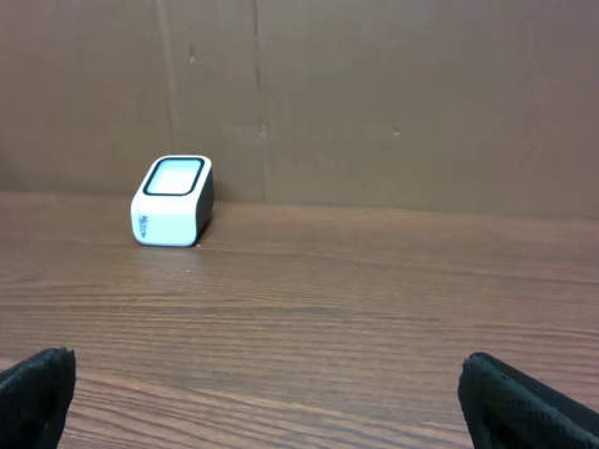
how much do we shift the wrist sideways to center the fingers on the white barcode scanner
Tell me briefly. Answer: Approximately 4.8 in to the left.
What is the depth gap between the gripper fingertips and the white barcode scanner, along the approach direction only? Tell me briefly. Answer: Roughly 16.1 in.
